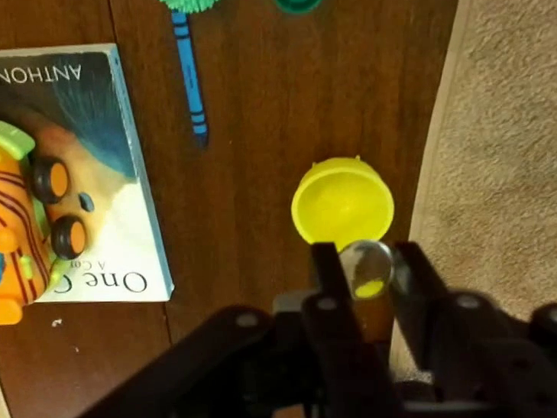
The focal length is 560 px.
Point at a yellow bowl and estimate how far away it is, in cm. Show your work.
Pixel: (343, 197)
Opposite edges: (292, 216), (389, 189)
Apparent size = sqrt((389 - 292)^2 + (216 - 189)^2) = 101 px
Actual size ≈ 5.9 cm
Depth = focal length * actual size / apparent size = 560 * 5.9 / 101 = 32.7 cm
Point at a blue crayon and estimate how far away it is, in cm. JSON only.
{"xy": [180, 21], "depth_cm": 30.5}
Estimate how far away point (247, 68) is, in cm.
32.3
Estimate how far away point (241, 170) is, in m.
0.36
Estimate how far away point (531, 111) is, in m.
0.32
